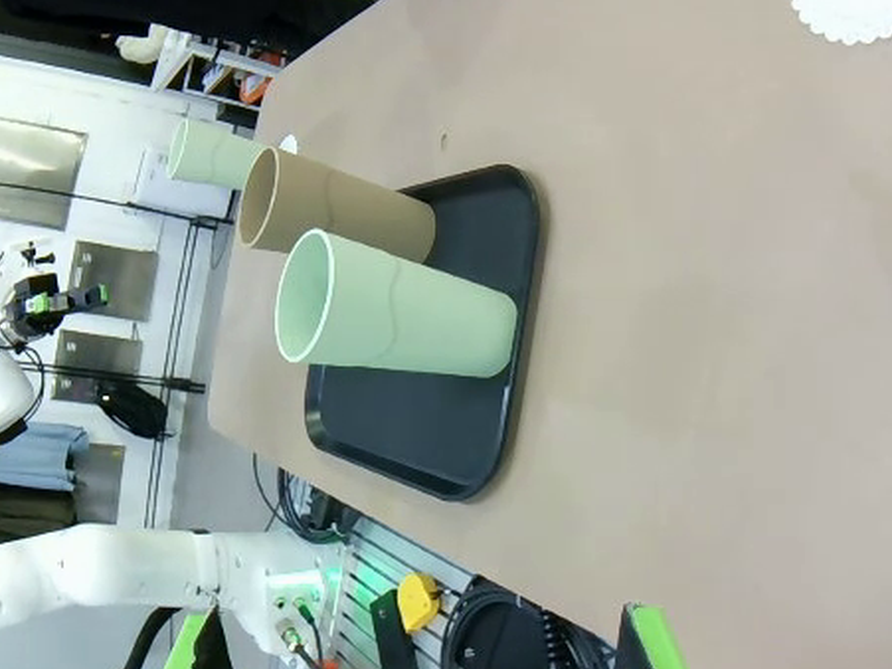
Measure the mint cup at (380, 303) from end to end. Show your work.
Physical size ≈ 17.2 cm
Edge pixels: (276, 293), (517, 316)
Apparent size = √((517 − 276)² + (316 − 293)²) = 242 px
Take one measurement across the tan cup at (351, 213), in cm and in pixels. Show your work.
Physical size ≈ 16.7 cm
Edge pixels: (244, 194), (433, 229)
Apparent size = √((433 − 244)² + (229 − 194)²) = 192 px
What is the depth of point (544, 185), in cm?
50.6
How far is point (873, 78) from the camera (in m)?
0.289
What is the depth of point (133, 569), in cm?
85.4
